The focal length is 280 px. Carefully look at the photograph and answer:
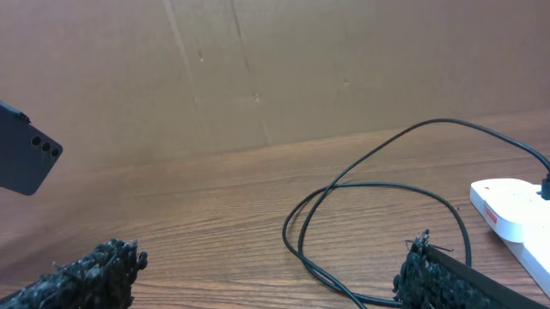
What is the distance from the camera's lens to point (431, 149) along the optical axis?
481 mm

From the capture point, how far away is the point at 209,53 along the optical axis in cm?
59.4

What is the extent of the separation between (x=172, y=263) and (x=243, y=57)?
0.416 metres

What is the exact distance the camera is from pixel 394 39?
0.518 meters

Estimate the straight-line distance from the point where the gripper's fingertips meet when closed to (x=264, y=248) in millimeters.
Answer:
286

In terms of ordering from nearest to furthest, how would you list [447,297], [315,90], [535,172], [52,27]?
[447,297]
[535,172]
[315,90]
[52,27]

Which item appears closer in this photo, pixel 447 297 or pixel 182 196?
pixel 447 297

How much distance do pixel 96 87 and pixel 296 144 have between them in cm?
50.9

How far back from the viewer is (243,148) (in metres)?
0.680

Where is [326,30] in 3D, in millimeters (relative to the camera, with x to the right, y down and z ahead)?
(103, -236, 534)

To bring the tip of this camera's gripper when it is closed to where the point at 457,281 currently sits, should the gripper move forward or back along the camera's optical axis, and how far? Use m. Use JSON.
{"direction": "back", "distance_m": 0.025}

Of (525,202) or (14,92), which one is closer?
(525,202)

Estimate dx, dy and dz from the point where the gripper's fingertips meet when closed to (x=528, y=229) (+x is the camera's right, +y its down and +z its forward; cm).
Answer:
(23.1, 3.4, 15.4)

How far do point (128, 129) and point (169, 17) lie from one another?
0.306 metres

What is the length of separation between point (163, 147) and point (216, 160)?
0.545 feet

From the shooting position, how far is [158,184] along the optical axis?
2.019 feet

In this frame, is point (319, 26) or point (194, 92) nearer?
point (319, 26)

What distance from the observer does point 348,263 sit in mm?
314

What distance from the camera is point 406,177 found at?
428 millimetres

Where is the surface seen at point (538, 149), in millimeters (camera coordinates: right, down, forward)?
(395, -5, 411)

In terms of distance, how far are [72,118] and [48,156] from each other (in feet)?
1.470

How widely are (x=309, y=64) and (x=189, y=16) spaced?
26.5 cm

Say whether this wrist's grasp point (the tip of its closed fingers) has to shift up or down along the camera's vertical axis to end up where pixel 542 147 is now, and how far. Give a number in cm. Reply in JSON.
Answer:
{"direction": "up", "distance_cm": 4.4}

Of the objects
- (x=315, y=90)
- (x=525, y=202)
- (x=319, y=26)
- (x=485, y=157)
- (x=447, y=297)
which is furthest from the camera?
(x=315, y=90)

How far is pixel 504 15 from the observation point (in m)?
0.471

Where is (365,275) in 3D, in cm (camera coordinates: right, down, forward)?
(9.9, 13.0, 29.5)

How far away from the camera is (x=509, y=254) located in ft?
0.907
